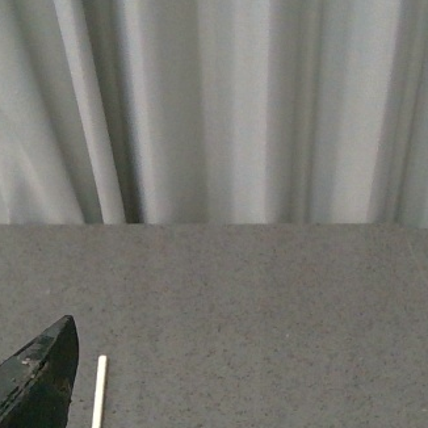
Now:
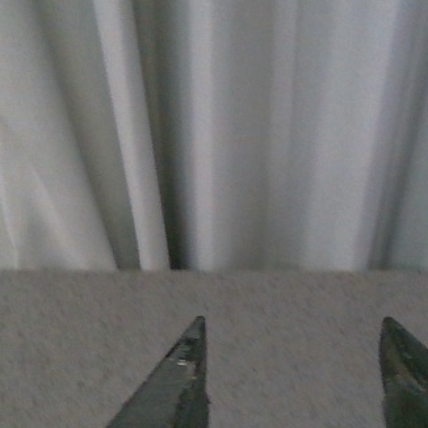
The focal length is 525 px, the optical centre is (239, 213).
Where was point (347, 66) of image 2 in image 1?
[244, 63]
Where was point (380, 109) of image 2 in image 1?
[268, 94]
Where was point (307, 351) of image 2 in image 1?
[218, 273]
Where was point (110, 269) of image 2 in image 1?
[79, 222]
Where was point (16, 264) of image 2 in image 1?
[8, 218]
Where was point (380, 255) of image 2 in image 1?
[293, 214]
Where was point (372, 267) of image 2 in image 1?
[281, 219]
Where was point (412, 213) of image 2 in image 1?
[316, 179]
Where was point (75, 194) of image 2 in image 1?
[51, 163]
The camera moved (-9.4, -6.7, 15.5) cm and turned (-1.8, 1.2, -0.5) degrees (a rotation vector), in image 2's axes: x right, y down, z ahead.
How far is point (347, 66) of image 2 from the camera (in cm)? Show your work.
Same point in image 1: (244, 63)
Lens distortion: small
Without the rotation = (244, 63) rotated by (1.8, -1.2, 0.5) degrees = (234, 45)
Parallax in x = 234 - 347 = -113 px
Pixels from centre = 234 - 239 = -5 px
Depth = (focal length * move right - pixels from centre * move ahead) / parallax = (525 * (-9.4) - (-5) * 15.5) / (-113) = (-4935 - (-77.5)) / (-113) = -4857.5 / (-113) = 43.0 cm
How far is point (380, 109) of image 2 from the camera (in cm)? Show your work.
Same point in image 1: (268, 94)
Lens distortion: small
Without the rotation = (268, 94) rotated by (1.8, -1.2, 0.5) degrees = (258, 77)
Parallax in x = 258 - 380 = -122 px
Pixels from centre = 258 - 239 = 19 px
Depth = (focal length * move right - pixels from centre * move ahead) / parallax = (525 * (-9.4) - 19 * 15.5) / (-122) = (-4935 - 294.5) / (-122) = -5229.5 / (-122) = 42.9 cm
